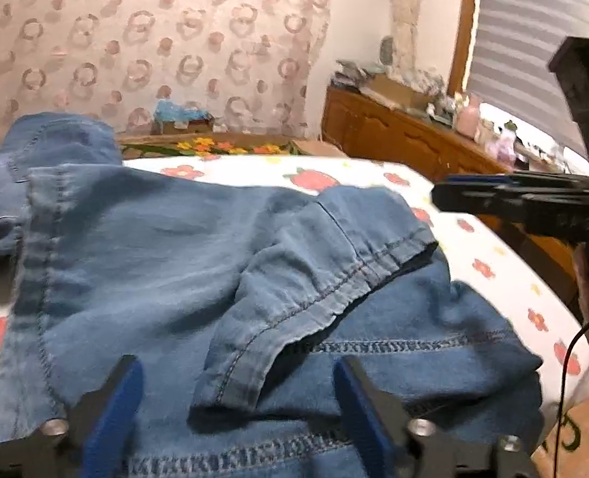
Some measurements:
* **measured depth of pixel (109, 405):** 2.8 inches.
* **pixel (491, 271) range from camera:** 14.0 inches.
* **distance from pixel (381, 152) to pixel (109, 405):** 77.8 inches.
